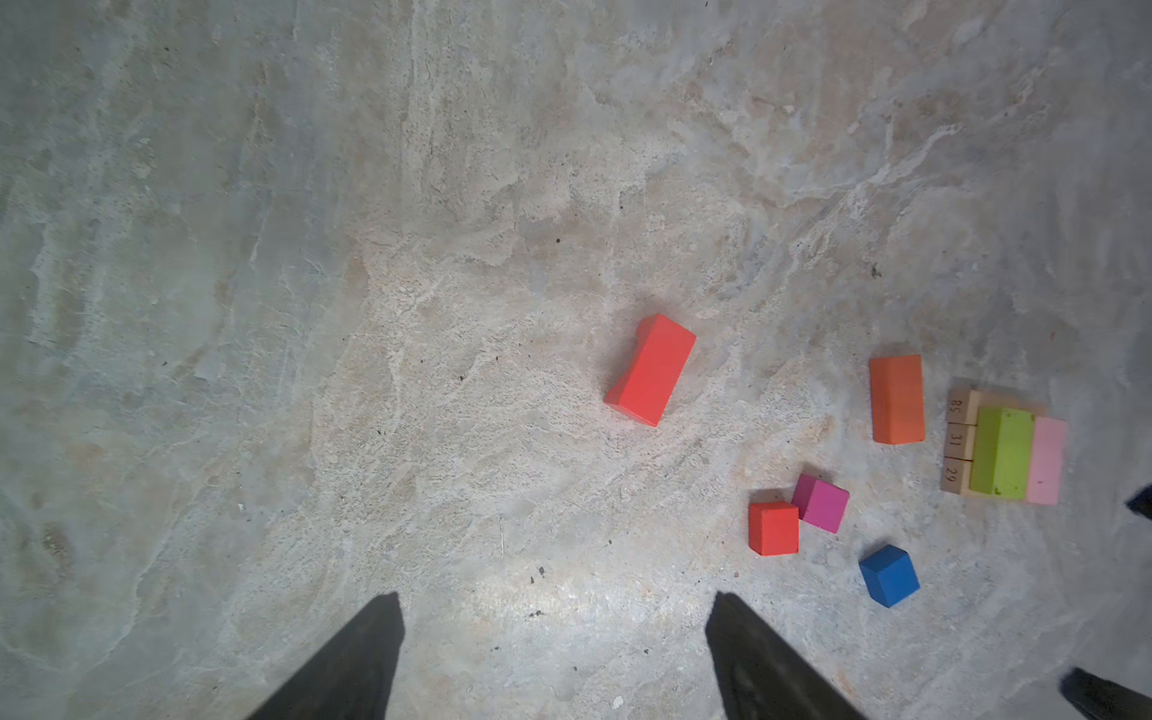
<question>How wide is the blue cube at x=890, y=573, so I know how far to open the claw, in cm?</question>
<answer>About 3.7 centimeters</answer>
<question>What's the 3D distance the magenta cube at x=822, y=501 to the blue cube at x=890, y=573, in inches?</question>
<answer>About 3.1 inches</answer>
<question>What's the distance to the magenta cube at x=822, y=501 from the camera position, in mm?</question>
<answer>About 285 millimeters</answer>
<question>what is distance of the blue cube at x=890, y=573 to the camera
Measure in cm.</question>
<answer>About 29.5 centimeters</answer>
